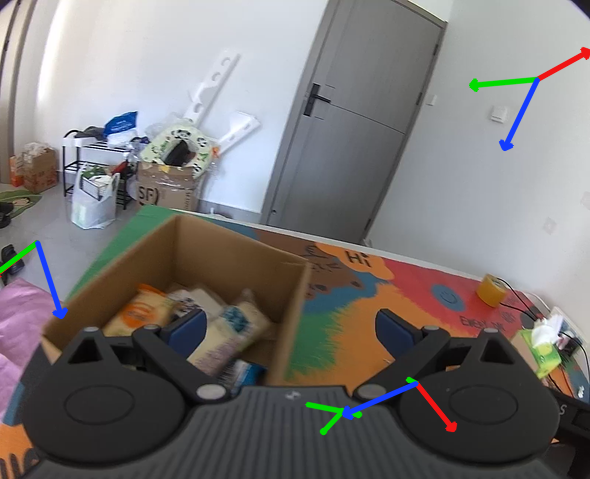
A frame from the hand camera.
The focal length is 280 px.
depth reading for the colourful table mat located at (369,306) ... 0.41 m
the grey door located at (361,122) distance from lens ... 1.70 m
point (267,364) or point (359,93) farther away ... Point (359,93)
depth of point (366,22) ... 1.32 m
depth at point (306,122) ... 1.69 m
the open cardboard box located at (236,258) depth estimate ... 0.29 m
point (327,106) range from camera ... 1.64 m
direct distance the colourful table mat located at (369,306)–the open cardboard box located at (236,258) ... 0.23 m
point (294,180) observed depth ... 1.89 m
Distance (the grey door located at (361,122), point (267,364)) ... 1.82 m
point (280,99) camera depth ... 1.59 m
